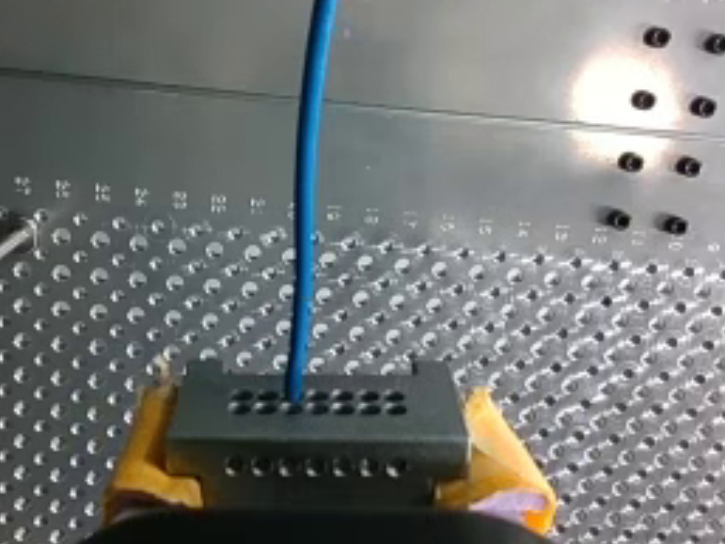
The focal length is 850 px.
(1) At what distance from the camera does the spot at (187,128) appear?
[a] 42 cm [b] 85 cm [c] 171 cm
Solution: a
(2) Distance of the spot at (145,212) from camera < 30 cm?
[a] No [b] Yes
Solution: a
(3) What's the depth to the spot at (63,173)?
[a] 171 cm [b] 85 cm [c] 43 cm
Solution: c
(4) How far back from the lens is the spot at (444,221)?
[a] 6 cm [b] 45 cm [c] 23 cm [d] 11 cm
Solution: b
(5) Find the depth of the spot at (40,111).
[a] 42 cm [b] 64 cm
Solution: a
